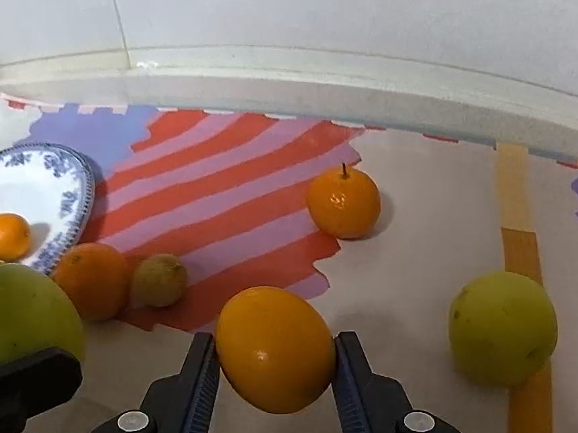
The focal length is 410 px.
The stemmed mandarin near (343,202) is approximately 42 millimeters in width.
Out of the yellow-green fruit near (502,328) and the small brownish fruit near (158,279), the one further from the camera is the small brownish fruit.
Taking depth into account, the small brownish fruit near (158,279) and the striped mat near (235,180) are 103 millimeters apart.
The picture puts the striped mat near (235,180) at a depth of 276 millimeters.
